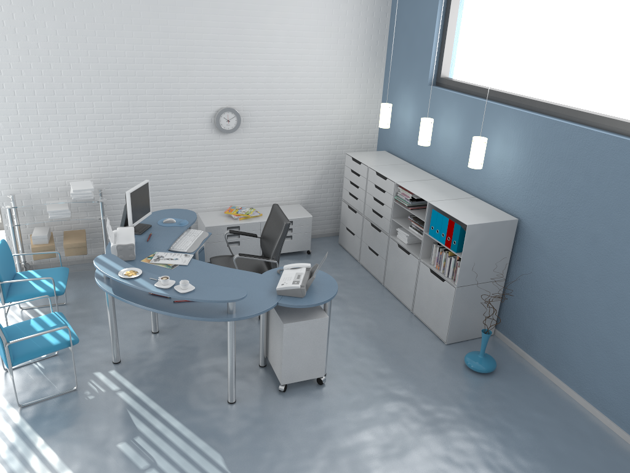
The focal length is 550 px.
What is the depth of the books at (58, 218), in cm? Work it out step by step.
Edge pixels: (49, 219), (70, 217)
Actual size ~ 21.1 cm
Size in the image = sqrt((70 - 49)**2 + (219 - 217)**2) = 21 px
Depth = focal length * actual size / size in the image = 550 * 21.1 / 21 = 552.6 cm
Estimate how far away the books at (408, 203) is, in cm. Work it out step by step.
Edge pixels: (394, 199), (426, 205)
Actual size ~ 32.2 cm
Size in the image = sqrt((426 - 394)**2 + (205 - 199)**2) = 33 px
Depth = focal length * actual size / size in the image = 550 * 32.2 / 33 = 536.7 cm
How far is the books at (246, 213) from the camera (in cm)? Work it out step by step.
Edge pixels: (226, 212), (262, 215)
Actual size ~ 40.1 cm
Size in the image = sqrt((262 - 226)**2 + (215 - 212)**2) = 36 px
Depth = focal length * actual size / size in the image = 550 * 40.1 / 36 = 612.6 cm
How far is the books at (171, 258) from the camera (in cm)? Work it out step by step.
Edge pixels: (153, 257), (191, 259)
Actual size ~ 30.6 cm
Size in the image = sqrt((191 - 153)**2 + (259 - 257)**2) = 38 px
Depth = focal length * actual size / size in the image = 550 * 30.6 / 38 = 442.9 cm
